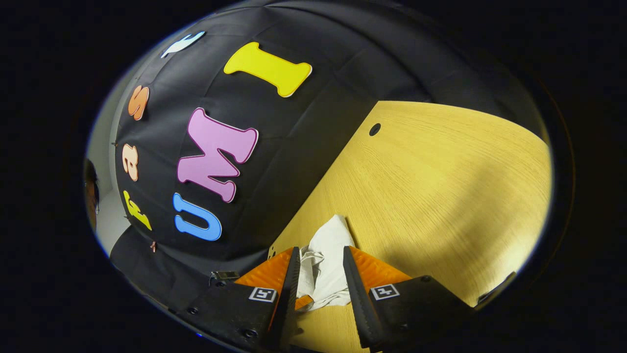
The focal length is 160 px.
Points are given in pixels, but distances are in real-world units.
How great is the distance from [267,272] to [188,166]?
65.1 cm

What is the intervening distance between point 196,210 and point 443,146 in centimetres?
96.5

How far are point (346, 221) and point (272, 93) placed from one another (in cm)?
50.4

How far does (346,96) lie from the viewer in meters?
0.509

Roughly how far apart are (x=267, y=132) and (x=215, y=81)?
311mm

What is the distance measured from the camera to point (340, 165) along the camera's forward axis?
1.938 feet

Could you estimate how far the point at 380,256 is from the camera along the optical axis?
23.6cm

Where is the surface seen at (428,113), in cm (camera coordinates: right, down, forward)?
(28.9, -19.3, 28.3)

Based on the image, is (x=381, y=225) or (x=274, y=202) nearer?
(x=381, y=225)

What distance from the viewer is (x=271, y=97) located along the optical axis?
1.459 ft

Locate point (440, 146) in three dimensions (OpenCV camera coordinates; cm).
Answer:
(24.7, -7.5, 22.9)

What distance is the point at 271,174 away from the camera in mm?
607

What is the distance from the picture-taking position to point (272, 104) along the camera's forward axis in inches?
18.02

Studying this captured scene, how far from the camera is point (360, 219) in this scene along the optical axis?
0.344 meters

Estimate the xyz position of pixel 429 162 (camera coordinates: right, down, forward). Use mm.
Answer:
(222, -40, 241)

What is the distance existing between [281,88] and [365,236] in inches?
21.21

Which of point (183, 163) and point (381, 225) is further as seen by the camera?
point (183, 163)

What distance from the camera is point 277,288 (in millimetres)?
76

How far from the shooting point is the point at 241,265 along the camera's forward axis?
2.874 ft

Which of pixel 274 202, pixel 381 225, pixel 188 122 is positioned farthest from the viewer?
pixel 274 202

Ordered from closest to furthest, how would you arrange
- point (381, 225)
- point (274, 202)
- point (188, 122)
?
1. point (381, 225)
2. point (188, 122)
3. point (274, 202)

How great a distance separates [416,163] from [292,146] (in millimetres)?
425

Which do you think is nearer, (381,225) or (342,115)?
(381,225)
